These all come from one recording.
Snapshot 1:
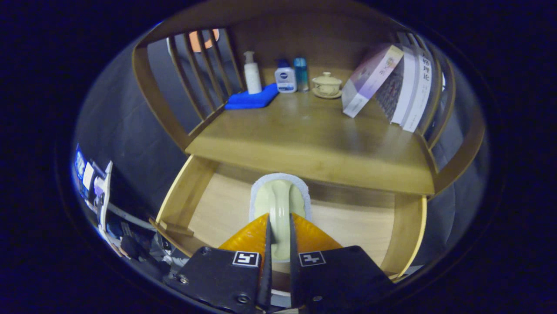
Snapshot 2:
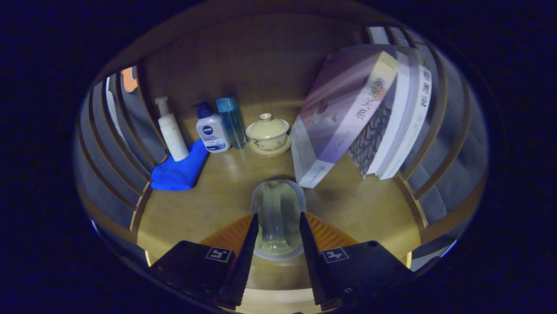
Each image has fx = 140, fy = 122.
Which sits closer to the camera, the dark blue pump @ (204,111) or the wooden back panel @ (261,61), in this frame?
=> The wooden back panel
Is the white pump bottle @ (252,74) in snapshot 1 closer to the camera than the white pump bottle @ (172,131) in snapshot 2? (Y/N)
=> N
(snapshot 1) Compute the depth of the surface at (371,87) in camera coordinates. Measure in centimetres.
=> 19.4 cm
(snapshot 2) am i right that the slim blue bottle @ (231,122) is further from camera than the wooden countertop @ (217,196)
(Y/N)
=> Y
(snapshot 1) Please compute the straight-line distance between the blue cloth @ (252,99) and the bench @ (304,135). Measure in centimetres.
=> 20.3 cm
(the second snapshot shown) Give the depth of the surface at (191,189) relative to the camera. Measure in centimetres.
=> 21.9 cm
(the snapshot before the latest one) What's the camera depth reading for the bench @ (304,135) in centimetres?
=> 25.4 cm
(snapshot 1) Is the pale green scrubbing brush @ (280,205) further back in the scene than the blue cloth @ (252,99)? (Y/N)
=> N
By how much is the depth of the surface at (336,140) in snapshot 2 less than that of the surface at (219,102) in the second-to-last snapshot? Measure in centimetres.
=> 21.4 cm
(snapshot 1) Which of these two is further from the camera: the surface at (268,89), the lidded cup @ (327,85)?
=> The surface at (268,89)
